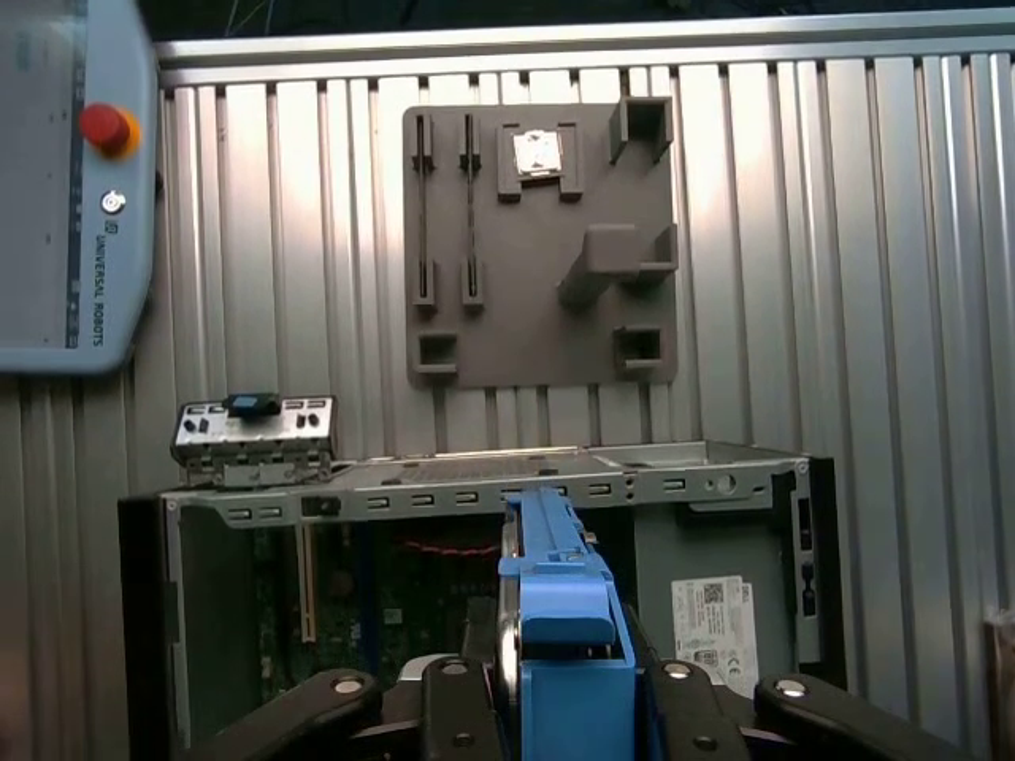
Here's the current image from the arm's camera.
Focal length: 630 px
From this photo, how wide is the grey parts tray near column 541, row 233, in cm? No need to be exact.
around 20 cm
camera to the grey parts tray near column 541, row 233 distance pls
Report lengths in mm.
around 482 mm
